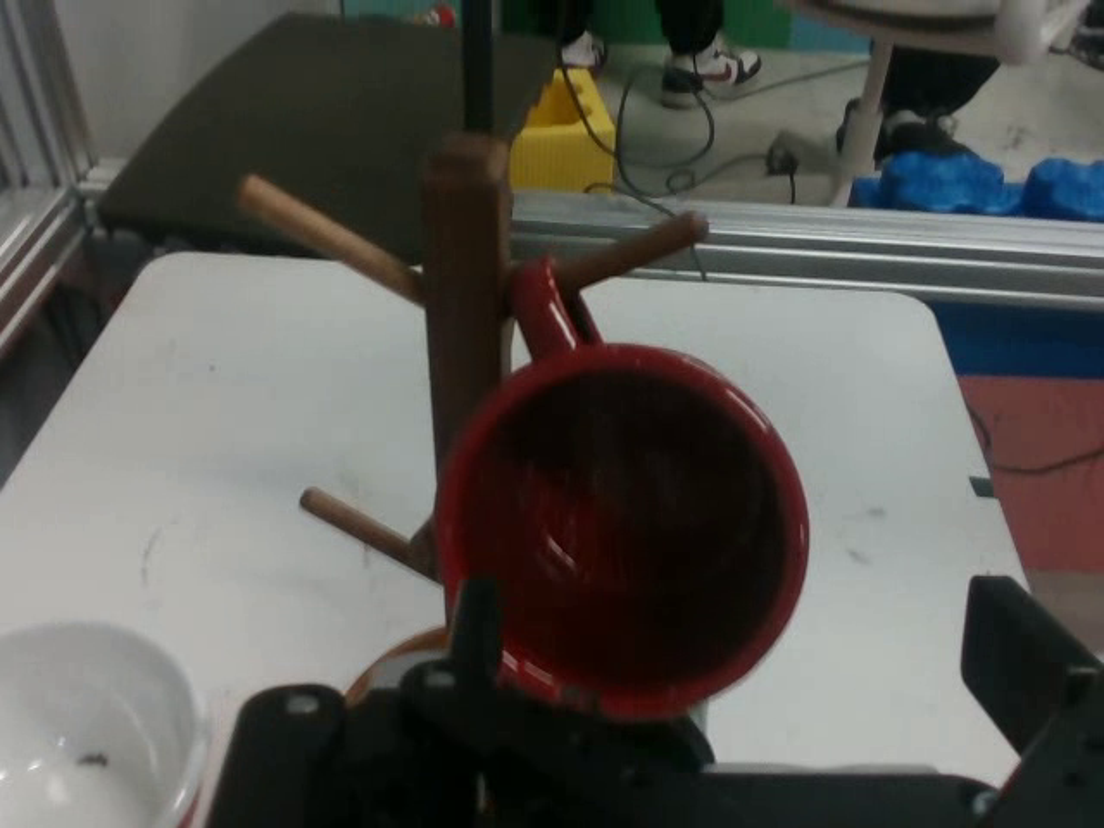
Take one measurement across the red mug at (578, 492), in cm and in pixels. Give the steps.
Actual size ≈ 9.5 cm
Opposite edges: (455, 448), (802, 572)
Size in the image = √((802 − 455)² + (572 − 448)²) = 368 px
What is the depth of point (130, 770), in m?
0.47
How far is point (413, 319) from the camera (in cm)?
76.0
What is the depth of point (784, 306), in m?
0.78
